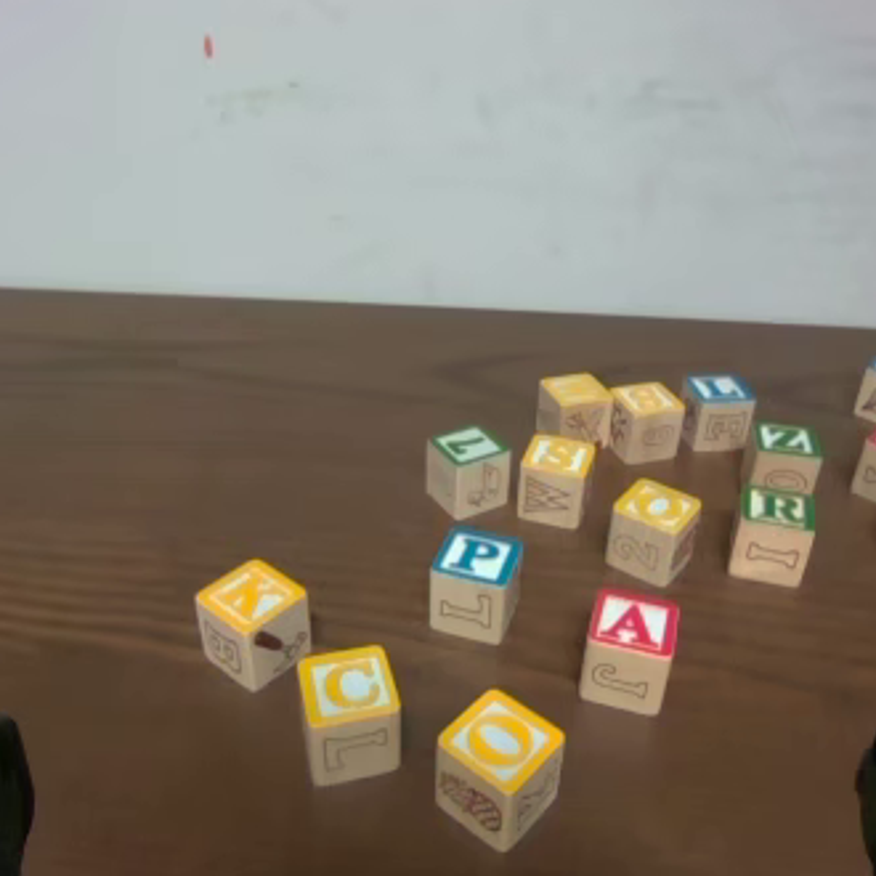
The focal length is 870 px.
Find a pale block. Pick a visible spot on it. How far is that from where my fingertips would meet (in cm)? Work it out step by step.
Where the fingertips would meet: at (429, 767), depth ≈ 9.5 cm
Pale block: at (253, 606), depth ≈ 31.1 cm
Forward = object depth - fingertip depth = 31.1 - 9.5 = 21.6 cm
Right of the fingertips ≈ -6.6 cm
Down from the fingertips ≈ 1.8 cm
Straight-line distance = √(forward² + right² + down²) = √(21.6² + (-6.6)² + 1.8²) = 22.7 cm
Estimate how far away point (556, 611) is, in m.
0.356
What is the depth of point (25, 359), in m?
0.543
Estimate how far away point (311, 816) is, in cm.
27.4
